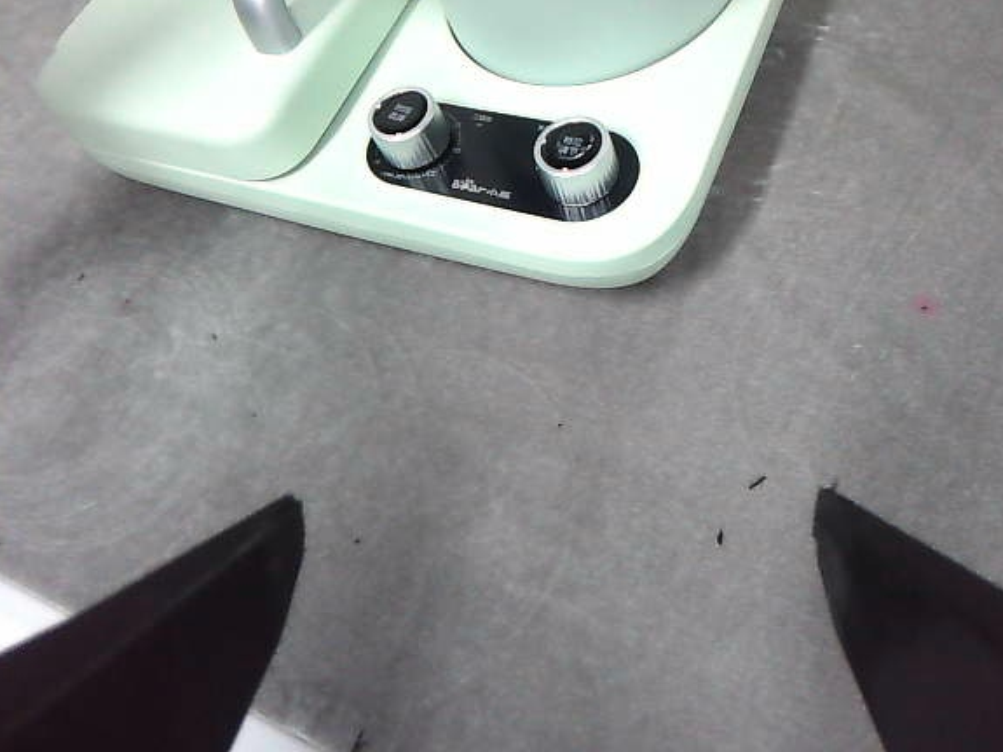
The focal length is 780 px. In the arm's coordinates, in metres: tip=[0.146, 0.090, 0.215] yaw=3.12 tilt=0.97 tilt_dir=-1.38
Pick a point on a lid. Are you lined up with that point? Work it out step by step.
Lid: at (166, 75)
Going straight down, the gripper lands at: (711, 699)
Error right in the image ~ -0.228 m
Error up in the image ~ 0.270 m
Image right, in the arm's axes = (cos(yaw), sin(yaw)) = (cos(3.12), sin(3.12)) = (-1.000, 0.022)
Image up, in the arm's axes = (-sin(yaw), cos(yaw)) = (-0.022, -1.000)
Move = error right * image right + error up * image up = -0.228 * (-1.000, 0.022) + 0.270 * (-0.022, -1.000) = (0.222, -0.275) m
Goal = tip + move = (0.146, 0.090) + (0.222, -0.275) = (0.368, -0.185) m
Distance to move = sqrt(0.222**2 + (-0.275)**2) = 0.353 m
Lined up (within 0.02 m)? 0.353 >= 0.02, so no
